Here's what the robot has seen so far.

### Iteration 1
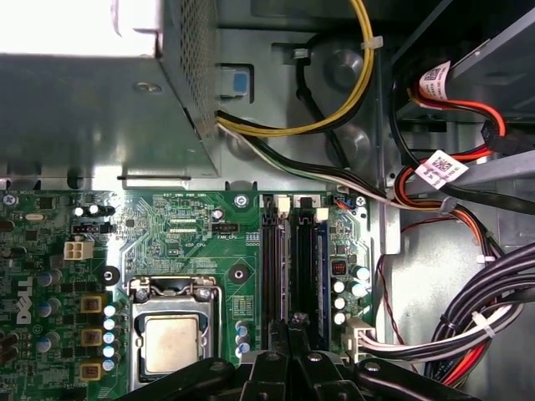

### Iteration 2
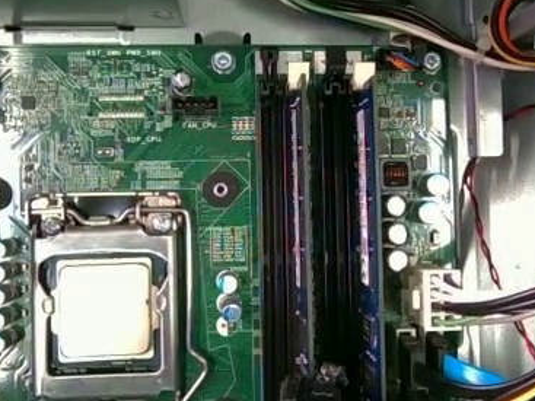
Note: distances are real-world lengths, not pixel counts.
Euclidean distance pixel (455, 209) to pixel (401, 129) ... 37 millimeters.
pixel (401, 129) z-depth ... 200 millimeters.
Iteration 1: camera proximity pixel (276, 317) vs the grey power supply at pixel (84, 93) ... The grey power supply at pixel (84, 93).
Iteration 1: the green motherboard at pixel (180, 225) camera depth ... 197 millimeters.
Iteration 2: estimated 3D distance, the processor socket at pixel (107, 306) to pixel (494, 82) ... 156 millimeters.
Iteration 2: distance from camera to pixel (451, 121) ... 210 millimeters.
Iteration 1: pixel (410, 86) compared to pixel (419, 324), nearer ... Pixel (410, 86).
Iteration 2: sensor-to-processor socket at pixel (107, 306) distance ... 188 millimeters.
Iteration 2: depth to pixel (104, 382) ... 189 millimeters.
